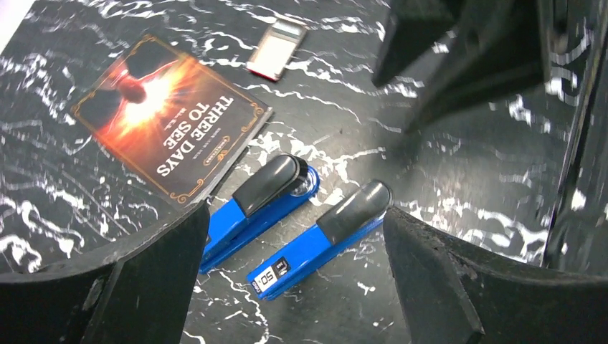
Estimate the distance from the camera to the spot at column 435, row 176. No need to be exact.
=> 30 cm.
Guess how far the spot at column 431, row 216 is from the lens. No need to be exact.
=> 29 cm.
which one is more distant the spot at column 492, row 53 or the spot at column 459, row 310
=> The spot at column 492, row 53.
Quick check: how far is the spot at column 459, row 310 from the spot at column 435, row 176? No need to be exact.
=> 24 cm.
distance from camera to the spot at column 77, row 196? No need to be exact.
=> 35 cm.
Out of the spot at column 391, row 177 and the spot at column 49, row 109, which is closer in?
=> The spot at column 391, row 177.
